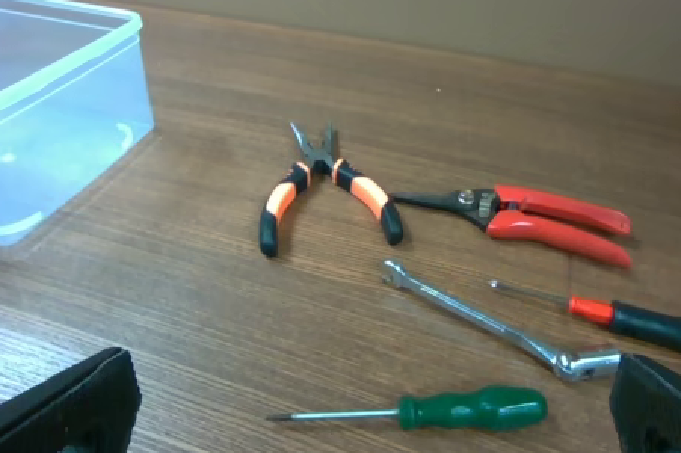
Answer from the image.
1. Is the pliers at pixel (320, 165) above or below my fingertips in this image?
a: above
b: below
a
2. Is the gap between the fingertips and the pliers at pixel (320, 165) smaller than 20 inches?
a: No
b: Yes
b
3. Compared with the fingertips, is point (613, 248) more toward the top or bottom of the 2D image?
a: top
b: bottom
a
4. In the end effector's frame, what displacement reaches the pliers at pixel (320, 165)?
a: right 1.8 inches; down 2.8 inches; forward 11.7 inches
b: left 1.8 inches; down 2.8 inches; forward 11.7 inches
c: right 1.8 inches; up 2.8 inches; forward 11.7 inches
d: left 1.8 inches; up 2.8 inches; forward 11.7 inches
b
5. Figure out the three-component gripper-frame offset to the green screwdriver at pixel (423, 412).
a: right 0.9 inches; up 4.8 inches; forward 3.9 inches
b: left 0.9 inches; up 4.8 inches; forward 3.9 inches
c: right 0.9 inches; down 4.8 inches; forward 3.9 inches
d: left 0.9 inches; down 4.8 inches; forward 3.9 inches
c
